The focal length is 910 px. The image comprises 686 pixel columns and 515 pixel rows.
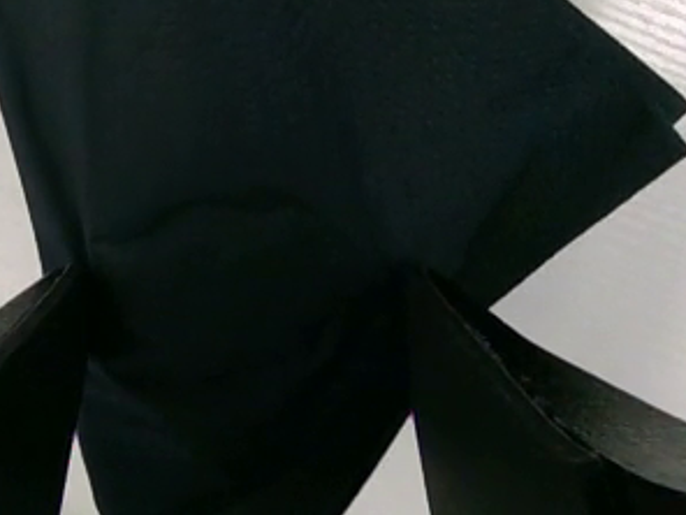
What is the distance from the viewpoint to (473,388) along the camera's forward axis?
107 millimetres

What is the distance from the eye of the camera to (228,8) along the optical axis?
11.0 centimetres

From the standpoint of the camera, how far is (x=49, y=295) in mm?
126

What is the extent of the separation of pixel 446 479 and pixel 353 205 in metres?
0.039

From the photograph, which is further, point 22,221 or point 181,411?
point 22,221

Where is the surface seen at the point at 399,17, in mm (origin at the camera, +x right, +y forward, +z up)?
(7, 116, 31)

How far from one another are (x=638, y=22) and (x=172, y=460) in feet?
0.846

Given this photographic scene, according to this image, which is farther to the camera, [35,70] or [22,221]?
[22,221]

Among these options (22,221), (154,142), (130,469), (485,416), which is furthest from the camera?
(22,221)

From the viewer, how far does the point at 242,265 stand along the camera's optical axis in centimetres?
13.4

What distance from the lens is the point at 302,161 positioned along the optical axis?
0.126m

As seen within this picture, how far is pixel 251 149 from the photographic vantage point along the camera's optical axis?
4.91 inches

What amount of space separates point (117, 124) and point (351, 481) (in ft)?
0.234

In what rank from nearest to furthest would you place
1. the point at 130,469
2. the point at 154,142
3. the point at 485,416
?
the point at 485,416 → the point at 154,142 → the point at 130,469

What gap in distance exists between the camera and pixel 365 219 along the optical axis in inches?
5.20

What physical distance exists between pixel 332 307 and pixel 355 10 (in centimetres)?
4.5

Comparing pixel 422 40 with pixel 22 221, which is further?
pixel 22 221

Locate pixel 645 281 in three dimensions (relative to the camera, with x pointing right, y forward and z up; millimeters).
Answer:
(111, 351, -8)

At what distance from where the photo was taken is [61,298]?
12.7 cm

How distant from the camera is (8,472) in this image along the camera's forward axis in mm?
101

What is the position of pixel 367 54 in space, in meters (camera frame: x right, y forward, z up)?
(0.003, 0.119, 0.027)

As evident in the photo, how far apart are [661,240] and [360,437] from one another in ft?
0.752

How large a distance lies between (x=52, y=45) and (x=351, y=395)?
7.1 cm
